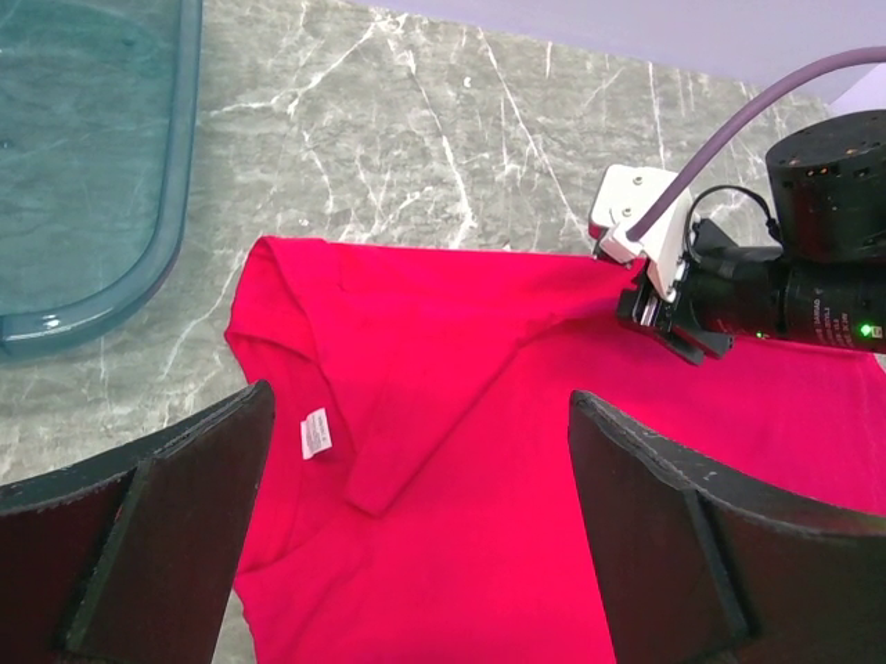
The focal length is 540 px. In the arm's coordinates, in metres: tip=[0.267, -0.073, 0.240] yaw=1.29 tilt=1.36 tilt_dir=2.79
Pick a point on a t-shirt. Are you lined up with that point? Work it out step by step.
T-shirt: at (422, 538)
Going straight down, the gripper lands at: (313, 513)
Offset right in the image ≈ 0.073 m
Offset up in the image ≈ -0.010 m
Image right, in the arm's axes = (cos(yaw), sin(yaw)) = (cos(1.29), sin(1.29)) = (0.277, 0.961)
Image up, in the arm's axes = (-sin(yaw), cos(yaw)) = (-0.961, 0.277)
Move = offset right * image right + offset up * image up = 0.073 * (0.277, 0.961) + (-0.010) * (-0.961, 0.277) = (0.030, 0.067) m
Goal = tip + move = (0.267, -0.073) + (0.030, 0.067) = (0.297, -0.006) m
Distance to move = sqrt(0.030^2 + 0.067^2) = 0.073 m
Lined up (within 0.02 m)? 0.073 >= 0.02, so no
